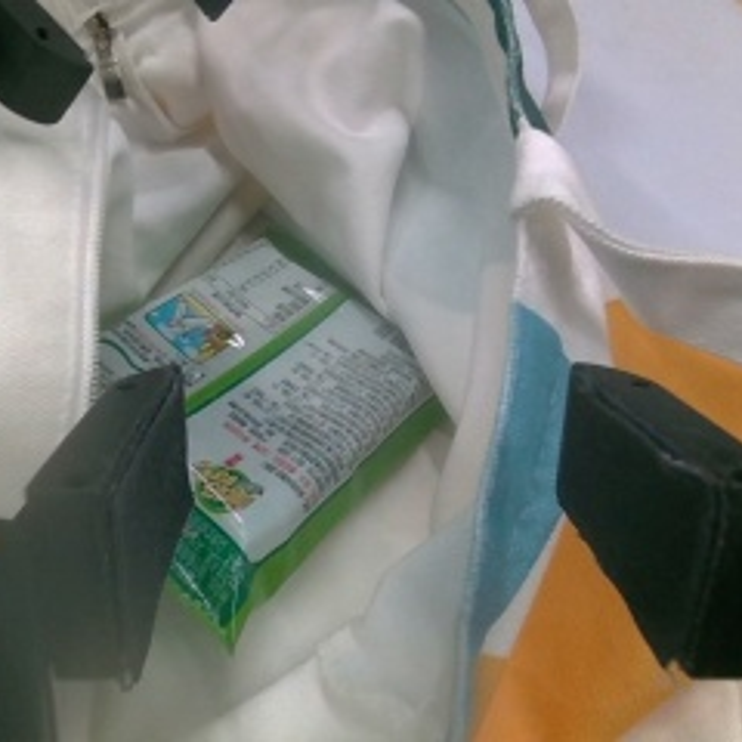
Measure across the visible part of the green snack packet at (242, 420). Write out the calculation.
True span ≈ 9.3 cm
Edges: (131, 316), (341, 512)
Span in pixels = √((341 - 131)² + (512 - 316)²) = 287 px
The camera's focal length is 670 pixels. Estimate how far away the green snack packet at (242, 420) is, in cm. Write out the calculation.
Distance from the camera = focal length · true span / span in pixels = 670 · 9.3 / 287 = 21.7 cm
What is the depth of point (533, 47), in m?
0.359
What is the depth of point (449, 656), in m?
0.148
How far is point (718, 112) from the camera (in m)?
0.326
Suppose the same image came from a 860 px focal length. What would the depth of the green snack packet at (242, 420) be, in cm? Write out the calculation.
Distance from the camera = focal length · true span / span in pixels = 860 · 9.3 / 287 = 27.9 cm
